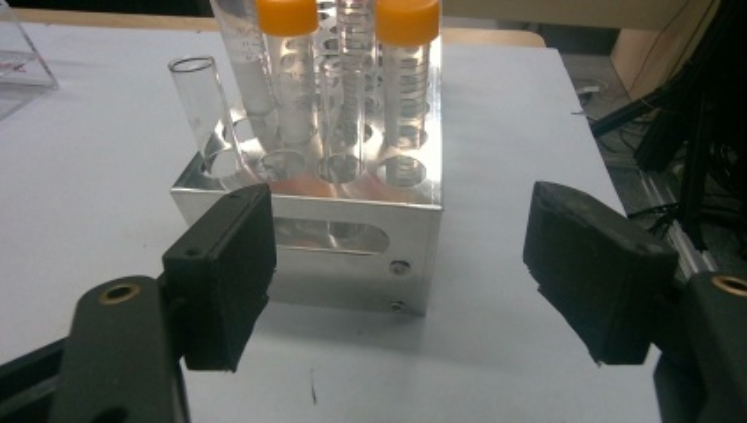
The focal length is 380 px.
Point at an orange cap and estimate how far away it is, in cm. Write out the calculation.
Location: (407, 18)
Edge pixels: (376, 22), (439, 22)
Size in pixels = 439 - 376 = 63 px
Physical size ≈ 2.0 cm
Distance from the camera = focal length × physical size / size in pixels = 380 × 2.0 / 63 = 12.1 cm
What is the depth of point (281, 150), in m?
0.16
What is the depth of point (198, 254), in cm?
6.9
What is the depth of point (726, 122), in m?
1.09
